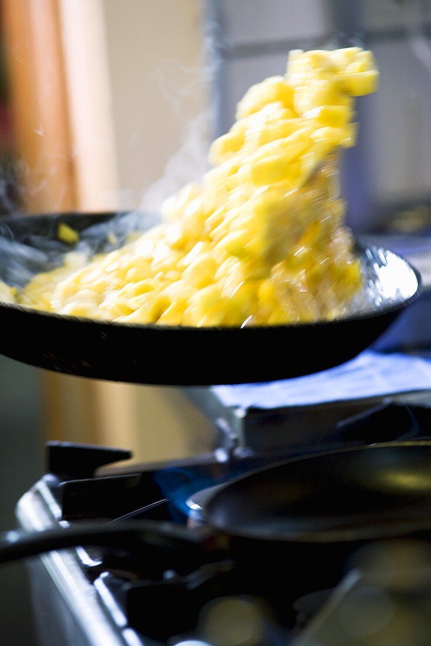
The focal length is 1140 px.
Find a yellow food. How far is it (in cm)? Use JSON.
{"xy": [242, 218], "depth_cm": 70.4}
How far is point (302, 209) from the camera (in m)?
0.71
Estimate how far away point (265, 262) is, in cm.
69.9
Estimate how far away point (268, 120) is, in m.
0.75
